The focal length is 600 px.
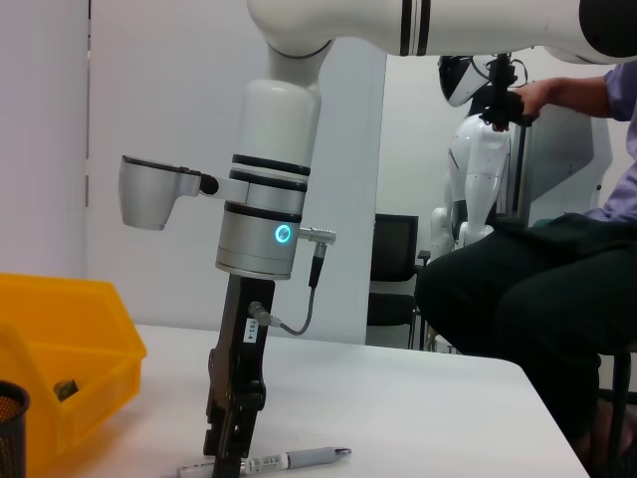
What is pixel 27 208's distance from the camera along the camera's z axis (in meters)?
0.719

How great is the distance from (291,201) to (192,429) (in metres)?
0.238

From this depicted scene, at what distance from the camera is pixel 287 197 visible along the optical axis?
41.7 centimetres

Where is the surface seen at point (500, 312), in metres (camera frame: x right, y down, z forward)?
(0.322, 0.121, 1.041)

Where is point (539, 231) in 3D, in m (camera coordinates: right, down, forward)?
(0.465, -0.020, 1.245)

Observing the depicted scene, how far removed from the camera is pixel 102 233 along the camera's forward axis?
0.852m

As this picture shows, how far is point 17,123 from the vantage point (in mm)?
688

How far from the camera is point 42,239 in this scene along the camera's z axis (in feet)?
2.477

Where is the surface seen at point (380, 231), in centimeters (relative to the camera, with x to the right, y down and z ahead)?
(31.3, -4.5, 274.2)

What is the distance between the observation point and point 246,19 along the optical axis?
797mm

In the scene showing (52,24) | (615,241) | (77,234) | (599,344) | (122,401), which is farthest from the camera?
(615,241)

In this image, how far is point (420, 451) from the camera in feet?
1.691

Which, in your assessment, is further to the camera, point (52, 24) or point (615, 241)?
point (615, 241)

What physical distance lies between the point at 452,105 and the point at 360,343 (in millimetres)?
1456

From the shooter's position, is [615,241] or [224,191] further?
[615,241]

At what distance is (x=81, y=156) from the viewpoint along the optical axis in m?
0.831

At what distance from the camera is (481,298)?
3.867 feet

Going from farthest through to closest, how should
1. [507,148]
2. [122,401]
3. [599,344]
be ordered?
[507,148], [599,344], [122,401]

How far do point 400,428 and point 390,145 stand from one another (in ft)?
7.509

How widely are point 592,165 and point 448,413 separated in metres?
1.531

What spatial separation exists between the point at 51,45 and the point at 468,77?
1.574m

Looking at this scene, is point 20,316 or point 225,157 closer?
point 20,316

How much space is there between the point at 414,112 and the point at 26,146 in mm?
2208
